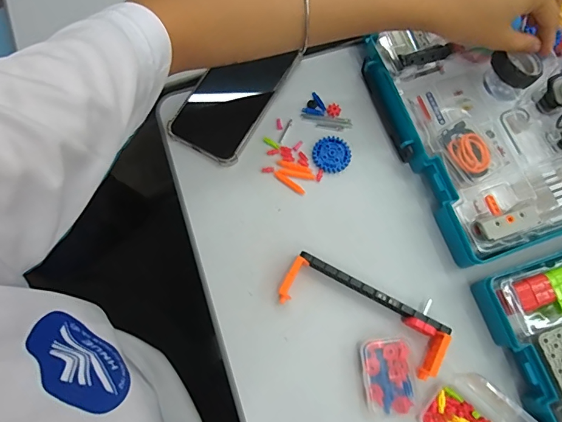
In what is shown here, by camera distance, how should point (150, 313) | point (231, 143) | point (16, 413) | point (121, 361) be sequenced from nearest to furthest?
point (16, 413) < point (121, 361) < point (231, 143) < point (150, 313)

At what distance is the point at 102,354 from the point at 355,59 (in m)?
0.39

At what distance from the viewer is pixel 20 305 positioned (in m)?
0.22

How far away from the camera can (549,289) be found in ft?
1.15

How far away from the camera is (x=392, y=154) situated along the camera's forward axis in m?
0.43

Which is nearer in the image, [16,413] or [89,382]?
[16,413]

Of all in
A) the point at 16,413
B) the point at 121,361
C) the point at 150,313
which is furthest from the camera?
the point at 150,313

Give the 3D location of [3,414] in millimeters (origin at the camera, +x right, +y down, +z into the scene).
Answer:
(-124, 91, 186)

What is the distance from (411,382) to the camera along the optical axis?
35.6 centimetres

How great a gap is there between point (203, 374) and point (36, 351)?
34.8 cm

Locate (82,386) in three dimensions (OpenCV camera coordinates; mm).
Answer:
(-110, 97, 230)

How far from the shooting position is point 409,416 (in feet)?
1.15

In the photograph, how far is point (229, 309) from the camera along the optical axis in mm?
382

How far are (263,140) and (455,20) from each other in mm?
211

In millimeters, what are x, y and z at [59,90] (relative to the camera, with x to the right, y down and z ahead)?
(-128, -70, 240)

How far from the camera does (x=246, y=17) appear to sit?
1.048 ft

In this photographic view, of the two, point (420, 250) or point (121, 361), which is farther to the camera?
point (420, 250)

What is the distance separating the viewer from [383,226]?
1.325 feet

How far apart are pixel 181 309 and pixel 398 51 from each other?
421 mm

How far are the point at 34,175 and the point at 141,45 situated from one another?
0.13 meters

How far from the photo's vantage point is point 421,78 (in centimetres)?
44.7

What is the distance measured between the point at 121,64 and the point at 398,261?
0.29m

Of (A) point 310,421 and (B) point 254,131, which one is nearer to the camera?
(A) point 310,421
